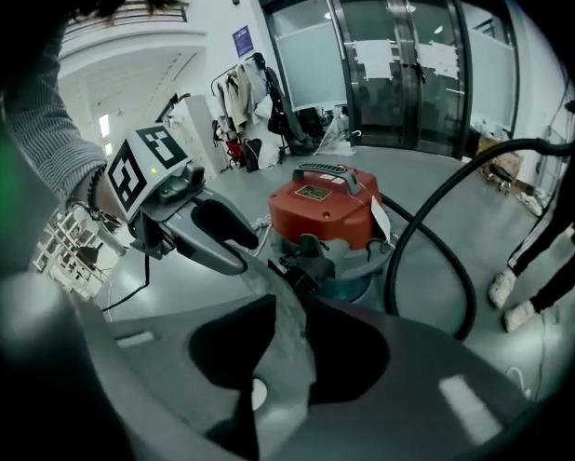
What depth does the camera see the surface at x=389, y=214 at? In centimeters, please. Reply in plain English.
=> Looking through the camera, the surface at x=389, y=214 is about 74.4 centimeters away.
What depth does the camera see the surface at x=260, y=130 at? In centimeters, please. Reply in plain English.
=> Looking through the camera, the surface at x=260, y=130 is about 165.6 centimeters away.
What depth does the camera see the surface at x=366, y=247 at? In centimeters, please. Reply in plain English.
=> Looking through the camera, the surface at x=366, y=247 is about 23.1 centimeters away.
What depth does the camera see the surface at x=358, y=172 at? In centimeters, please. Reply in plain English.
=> Looking through the camera, the surface at x=358, y=172 is about 29.4 centimeters away.
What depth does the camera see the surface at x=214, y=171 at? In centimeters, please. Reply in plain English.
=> Looking through the camera, the surface at x=214, y=171 is about 253.5 centimeters away.
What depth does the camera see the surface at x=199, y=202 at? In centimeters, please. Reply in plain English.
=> Looking through the camera, the surface at x=199, y=202 is about 16.8 centimeters away.
